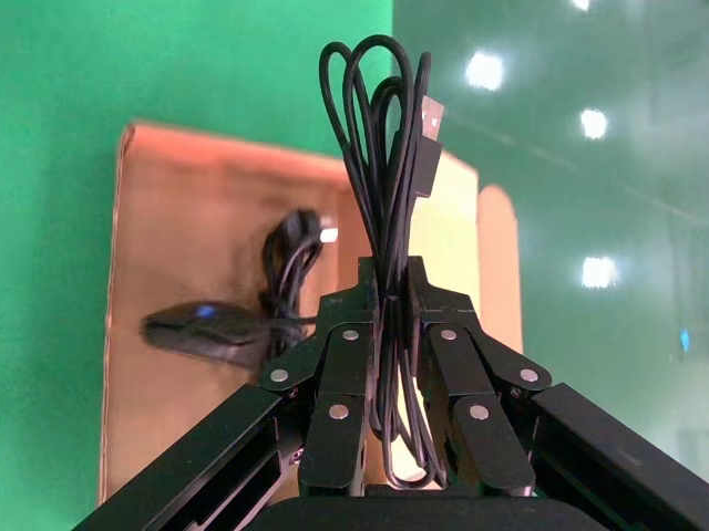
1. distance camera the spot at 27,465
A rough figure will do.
Roughly 27 centimetres.
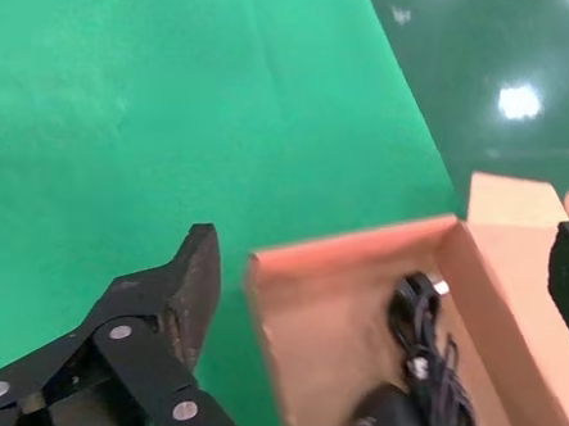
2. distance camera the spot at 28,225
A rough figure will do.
Roughly 43 centimetres.
